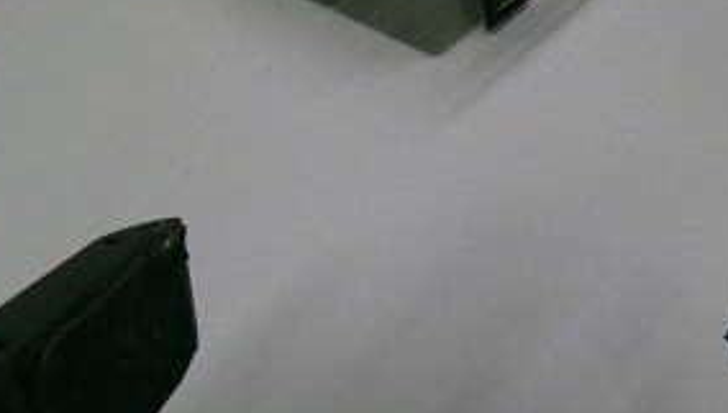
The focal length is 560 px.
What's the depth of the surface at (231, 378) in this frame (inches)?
6.0 inches
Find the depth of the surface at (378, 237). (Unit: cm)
17.2 centimeters
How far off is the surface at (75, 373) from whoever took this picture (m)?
0.068 meters
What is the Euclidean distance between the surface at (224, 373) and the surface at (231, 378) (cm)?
0.3 centimeters
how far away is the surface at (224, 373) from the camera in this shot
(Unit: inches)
6.0 inches
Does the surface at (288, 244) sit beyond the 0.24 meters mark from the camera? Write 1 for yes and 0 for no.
0
